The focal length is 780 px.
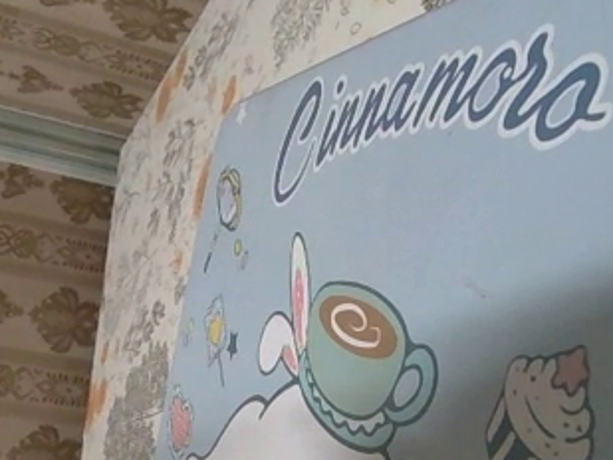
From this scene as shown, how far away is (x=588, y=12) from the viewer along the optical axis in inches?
4.05

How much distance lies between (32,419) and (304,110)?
2.113 ft

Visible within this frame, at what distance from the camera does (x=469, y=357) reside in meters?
0.105

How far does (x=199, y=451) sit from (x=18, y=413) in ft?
1.987

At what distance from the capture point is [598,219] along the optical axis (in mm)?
93

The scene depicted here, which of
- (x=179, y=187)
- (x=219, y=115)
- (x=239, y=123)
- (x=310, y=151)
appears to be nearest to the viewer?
(x=310, y=151)

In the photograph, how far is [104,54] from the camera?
2.254 feet

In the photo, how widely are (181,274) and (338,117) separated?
1.109 feet

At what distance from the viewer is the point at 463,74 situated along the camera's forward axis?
12.0 cm

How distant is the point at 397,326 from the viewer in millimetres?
118

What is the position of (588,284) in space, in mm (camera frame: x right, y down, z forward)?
(32, 6, 92)

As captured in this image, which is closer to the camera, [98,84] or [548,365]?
[548,365]

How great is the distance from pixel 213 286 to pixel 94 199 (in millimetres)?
665

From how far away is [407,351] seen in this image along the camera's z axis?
0.115 metres

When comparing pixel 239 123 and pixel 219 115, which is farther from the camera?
pixel 219 115

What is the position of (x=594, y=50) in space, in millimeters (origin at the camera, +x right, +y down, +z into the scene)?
(34, -21, 101)

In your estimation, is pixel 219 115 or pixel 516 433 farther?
pixel 219 115

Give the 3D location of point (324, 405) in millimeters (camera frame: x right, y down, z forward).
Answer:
(3, 29, 129)

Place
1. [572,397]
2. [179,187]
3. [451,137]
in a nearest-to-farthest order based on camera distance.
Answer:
[572,397], [451,137], [179,187]

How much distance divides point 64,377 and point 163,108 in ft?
0.982

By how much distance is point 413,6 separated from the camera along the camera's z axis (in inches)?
11.21

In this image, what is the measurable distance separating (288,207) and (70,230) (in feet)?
2.228

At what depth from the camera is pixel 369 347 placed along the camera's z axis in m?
0.122
